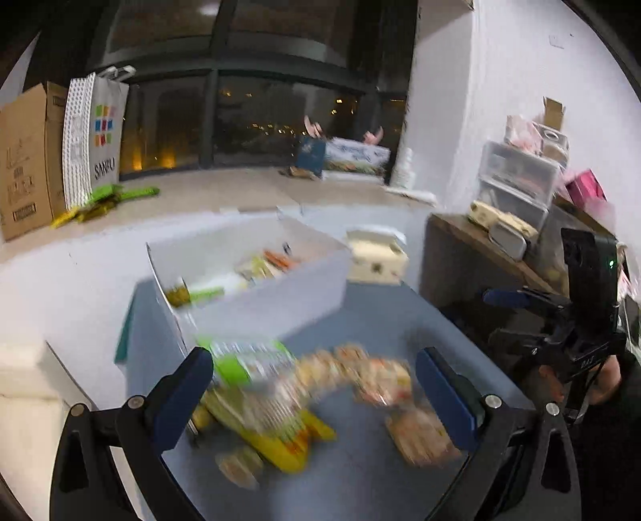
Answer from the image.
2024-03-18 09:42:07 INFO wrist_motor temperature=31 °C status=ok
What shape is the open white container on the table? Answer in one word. Rectangular
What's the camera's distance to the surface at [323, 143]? 79 centimetres
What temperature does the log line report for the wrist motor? 31 °C
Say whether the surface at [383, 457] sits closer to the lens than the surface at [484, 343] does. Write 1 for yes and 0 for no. 1
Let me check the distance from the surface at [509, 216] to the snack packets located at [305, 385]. 82 centimetres
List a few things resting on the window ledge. Cardboard box, paper bag, white bottle
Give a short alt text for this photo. Robot gripper over a cluttered table
